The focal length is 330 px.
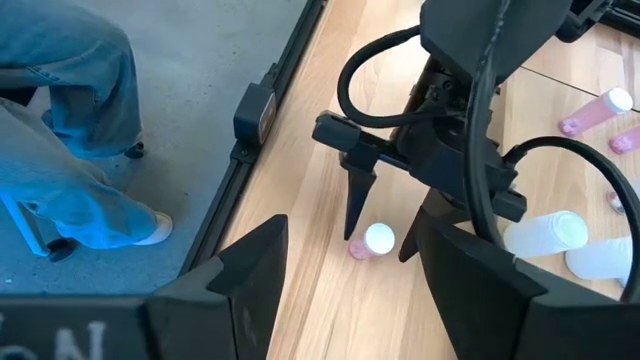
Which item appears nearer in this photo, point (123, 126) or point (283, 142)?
point (283, 142)

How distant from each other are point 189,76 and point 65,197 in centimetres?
78.8

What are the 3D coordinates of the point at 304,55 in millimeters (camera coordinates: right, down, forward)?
(-16, -159, 414)

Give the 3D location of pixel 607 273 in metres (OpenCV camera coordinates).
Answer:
(0.259, 0.083, 0.288)

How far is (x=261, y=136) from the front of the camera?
0.324 metres

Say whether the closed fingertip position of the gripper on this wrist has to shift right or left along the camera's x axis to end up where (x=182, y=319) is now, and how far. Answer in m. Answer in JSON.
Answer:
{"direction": "left", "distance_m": 0.029}

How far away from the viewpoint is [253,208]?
32.9 cm

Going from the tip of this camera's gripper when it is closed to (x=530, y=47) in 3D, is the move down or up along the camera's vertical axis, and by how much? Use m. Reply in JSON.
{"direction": "up", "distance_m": 0.083}

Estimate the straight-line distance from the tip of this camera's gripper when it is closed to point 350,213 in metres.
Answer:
0.170

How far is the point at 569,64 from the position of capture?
1.639ft

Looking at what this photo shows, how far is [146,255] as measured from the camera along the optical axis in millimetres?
1002

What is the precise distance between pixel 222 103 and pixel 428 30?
3.833 feet

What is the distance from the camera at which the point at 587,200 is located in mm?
355

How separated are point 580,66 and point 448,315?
59.8cm

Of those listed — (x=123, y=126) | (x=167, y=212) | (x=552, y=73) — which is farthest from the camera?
(x=167, y=212)

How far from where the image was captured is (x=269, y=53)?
4.455 feet

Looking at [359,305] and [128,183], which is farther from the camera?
[128,183]

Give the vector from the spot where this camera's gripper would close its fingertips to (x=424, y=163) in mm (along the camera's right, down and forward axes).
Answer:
(59, -30, 102)

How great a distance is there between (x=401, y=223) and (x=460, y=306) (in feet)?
0.904

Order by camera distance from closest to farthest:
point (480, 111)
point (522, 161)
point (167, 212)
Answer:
point (480, 111) → point (522, 161) → point (167, 212)

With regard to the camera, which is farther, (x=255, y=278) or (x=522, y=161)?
(x=522, y=161)

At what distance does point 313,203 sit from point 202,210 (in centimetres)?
83.6

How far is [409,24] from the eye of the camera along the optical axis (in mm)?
467

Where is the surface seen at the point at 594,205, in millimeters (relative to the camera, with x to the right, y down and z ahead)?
(305, 27, 355)

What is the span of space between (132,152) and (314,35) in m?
0.887

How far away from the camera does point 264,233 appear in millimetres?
92

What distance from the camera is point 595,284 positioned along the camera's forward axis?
316mm
